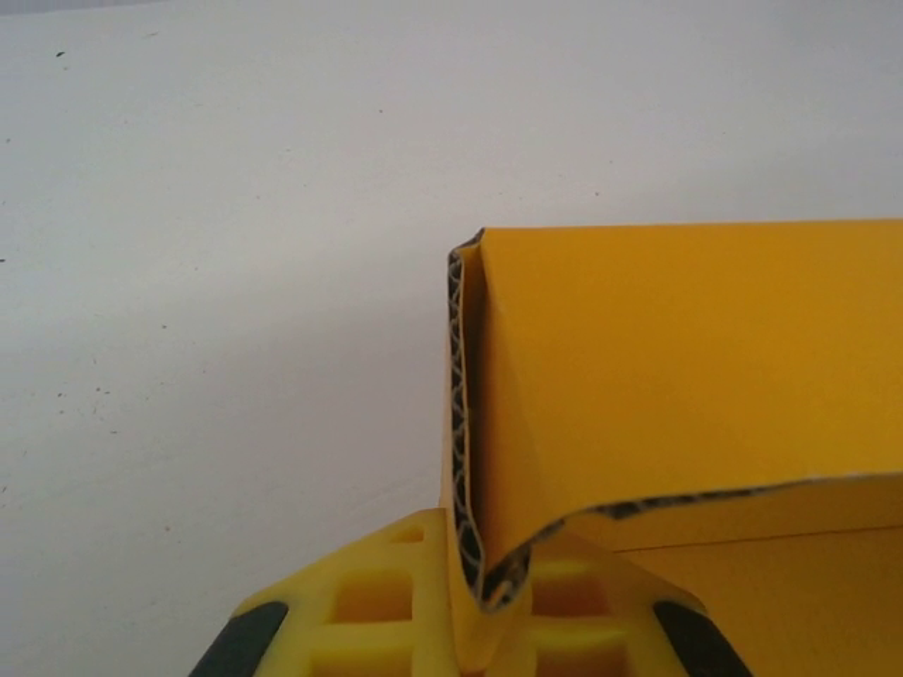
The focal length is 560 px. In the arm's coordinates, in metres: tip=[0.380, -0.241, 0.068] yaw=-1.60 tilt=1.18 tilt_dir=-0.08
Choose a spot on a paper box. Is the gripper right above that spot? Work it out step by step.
Paper box: at (675, 394)
Spot straight below the gripper: (458, 543)
Error right in the picture ≈ 0.019 m
Error up in the picture ≈ 0.002 m
Picture right, in the arm's axes = (cos(yaw), sin(yaw)) = (cos(-1.60), sin(-1.60)) = (-0.029, -1.000)
Picture up, in the arm's axes = (-sin(yaw), cos(yaw)) = (1.000, -0.029)
Move = error right * picture right + error up * picture up = 0.019 * (-0.029, -1.000) + 0.002 * (1.000, -0.029) = (0.001, -0.019) m
Target = tip + move = (0.380, -0.241) + (0.001, -0.019) = (0.381, -0.260) m
Distance to move = sqrt(0.001^2 + (-0.019)^2) = 0.019 m
Lined up (within 0.02 m)? 0.019 < 0.02, so yes
